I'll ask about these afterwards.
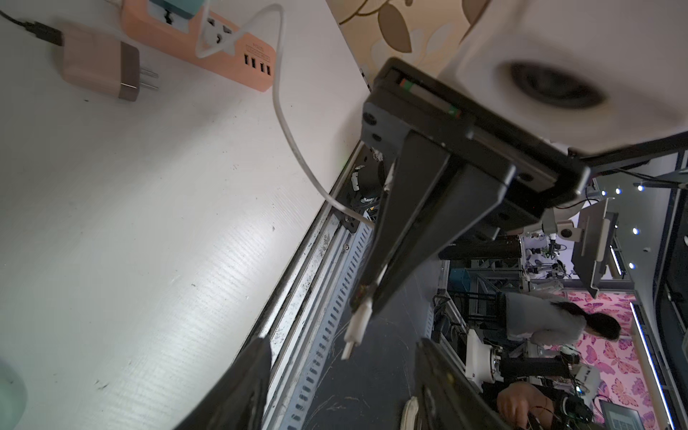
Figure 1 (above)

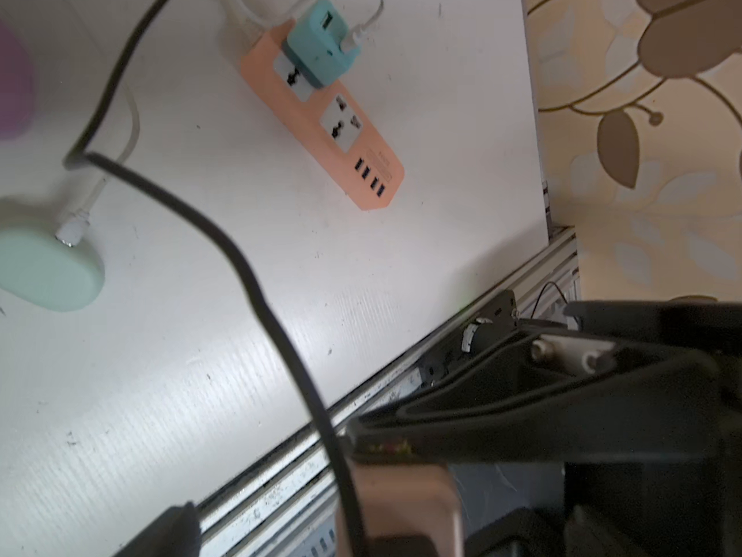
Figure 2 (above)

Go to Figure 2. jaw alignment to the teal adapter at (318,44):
Left: 4.4 cm, up: 12.0 cm.
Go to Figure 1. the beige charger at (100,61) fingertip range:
28.2 cm.
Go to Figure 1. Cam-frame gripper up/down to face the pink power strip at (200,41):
Up.
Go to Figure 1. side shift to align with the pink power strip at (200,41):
Left: 15.0 cm.
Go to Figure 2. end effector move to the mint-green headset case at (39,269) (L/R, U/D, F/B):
Left: 19.5 cm, up: 0.7 cm, forward: 14.4 cm.
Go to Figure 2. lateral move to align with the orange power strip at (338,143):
Left: 3.6 cm.
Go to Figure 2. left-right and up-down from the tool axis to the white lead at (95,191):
Left: 18.8 cm, up: 3.8 cm.
